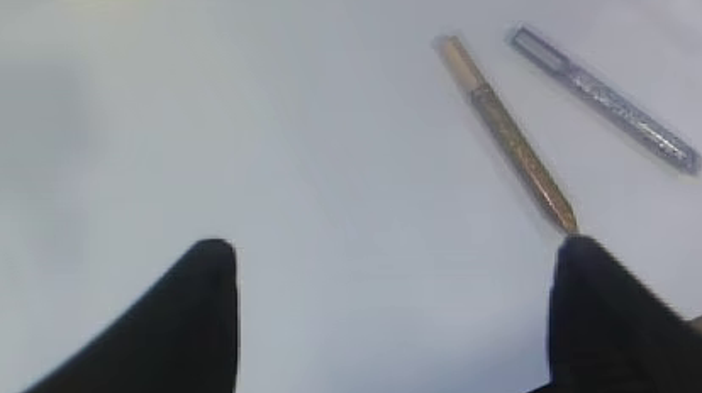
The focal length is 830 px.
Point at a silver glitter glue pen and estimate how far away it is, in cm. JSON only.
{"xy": [614, 107], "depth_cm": 47.1}
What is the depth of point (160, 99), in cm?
44.3
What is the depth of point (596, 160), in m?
0.472
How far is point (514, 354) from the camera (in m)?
0.444
